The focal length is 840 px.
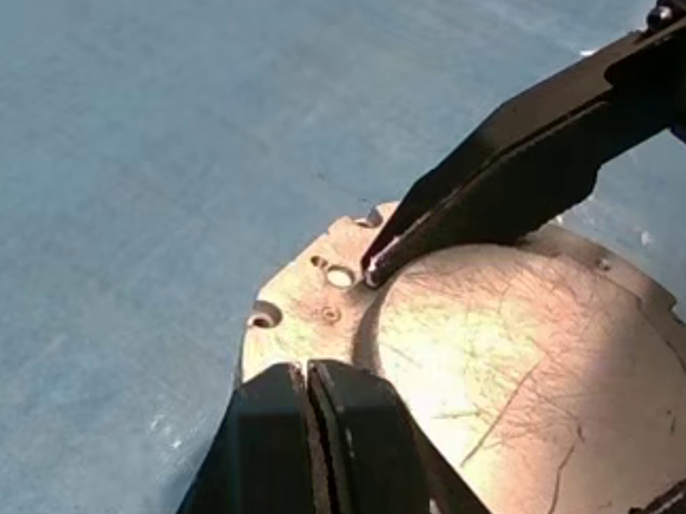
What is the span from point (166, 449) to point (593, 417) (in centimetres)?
8.1

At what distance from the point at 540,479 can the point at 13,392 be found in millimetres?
103

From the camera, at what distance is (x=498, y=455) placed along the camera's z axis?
0.415 feet

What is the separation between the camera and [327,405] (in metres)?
0.08

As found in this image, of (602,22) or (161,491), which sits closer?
(161,491)

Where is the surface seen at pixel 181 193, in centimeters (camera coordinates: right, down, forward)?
(-4.2, -1.6, 21.2)

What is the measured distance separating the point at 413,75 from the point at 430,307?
0.484 ft

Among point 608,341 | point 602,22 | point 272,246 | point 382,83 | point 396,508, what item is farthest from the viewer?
point 602,22

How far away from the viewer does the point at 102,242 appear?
0.638ft

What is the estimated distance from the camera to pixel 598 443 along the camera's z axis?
0.434 feet

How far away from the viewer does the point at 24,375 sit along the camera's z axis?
0.546 feet

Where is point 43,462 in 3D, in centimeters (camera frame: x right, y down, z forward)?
(-5.8, 4.0, 15.6)

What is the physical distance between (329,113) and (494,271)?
111 mm

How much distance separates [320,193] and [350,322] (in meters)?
0.08

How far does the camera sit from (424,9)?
307 mm

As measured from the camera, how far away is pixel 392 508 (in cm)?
7.0

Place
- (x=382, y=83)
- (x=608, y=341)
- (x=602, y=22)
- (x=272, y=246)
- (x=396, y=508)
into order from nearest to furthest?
(x=396, y=508) < (x=608, y=341) < (x=272, y=246) < (x=382, y=83) < (x=602, y=22)

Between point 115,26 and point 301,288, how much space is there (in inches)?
5.41

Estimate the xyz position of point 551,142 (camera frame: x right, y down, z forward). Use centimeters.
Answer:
(3.7, -2.1, 15.8)

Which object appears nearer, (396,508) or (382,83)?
(396,508)

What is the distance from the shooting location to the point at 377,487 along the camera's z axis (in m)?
0.07

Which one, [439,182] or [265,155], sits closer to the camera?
[439,182]

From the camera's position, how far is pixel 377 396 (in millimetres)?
85
